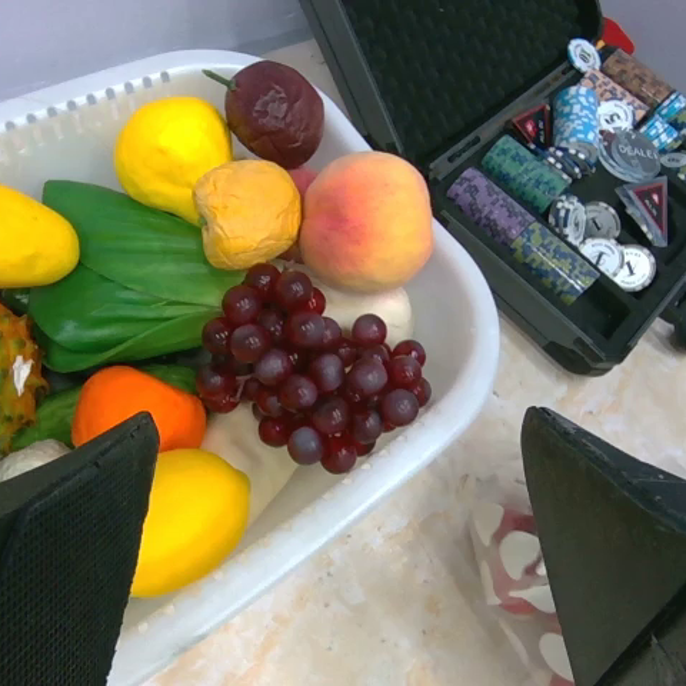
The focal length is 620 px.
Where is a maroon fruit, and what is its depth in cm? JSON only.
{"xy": [272, 99], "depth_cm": 35.6}
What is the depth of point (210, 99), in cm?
38.8
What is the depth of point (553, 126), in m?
0.557
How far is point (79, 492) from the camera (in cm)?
10.2
